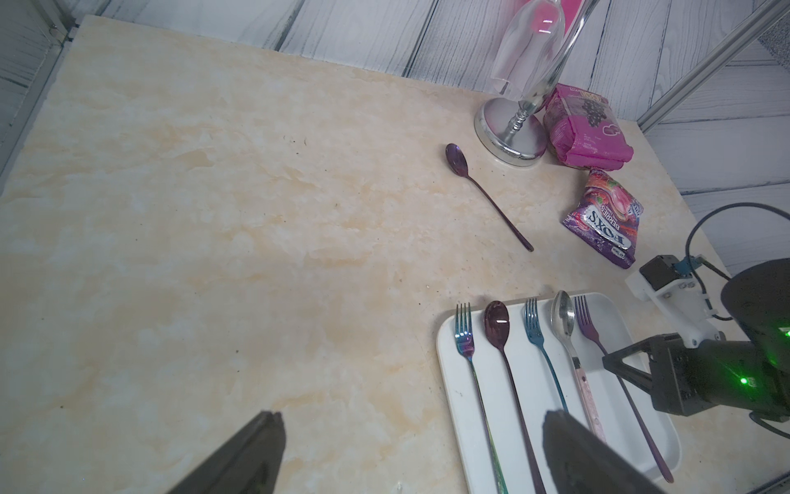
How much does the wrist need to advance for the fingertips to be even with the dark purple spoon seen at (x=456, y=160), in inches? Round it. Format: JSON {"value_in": 15}
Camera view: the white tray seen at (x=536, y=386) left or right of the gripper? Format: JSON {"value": "right"}
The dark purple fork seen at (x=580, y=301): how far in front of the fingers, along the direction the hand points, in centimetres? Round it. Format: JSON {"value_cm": 26}
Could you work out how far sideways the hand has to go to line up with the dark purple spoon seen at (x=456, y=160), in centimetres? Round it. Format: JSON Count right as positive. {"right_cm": 9}
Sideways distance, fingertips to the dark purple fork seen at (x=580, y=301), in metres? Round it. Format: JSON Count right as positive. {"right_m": 0.26}
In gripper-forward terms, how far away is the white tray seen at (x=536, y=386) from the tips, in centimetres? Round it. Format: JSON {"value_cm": 17}
